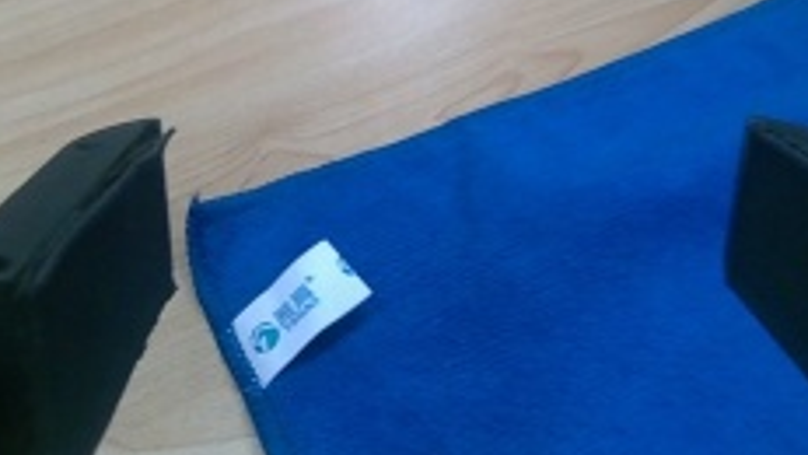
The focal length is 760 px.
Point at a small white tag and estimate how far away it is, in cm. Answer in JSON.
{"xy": [320, 288], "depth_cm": 19.5}
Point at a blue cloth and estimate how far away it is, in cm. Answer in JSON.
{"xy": [554, 390], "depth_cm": 19.1}
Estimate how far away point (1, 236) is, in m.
0.069
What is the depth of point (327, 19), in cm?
27.6
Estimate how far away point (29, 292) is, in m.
0.063
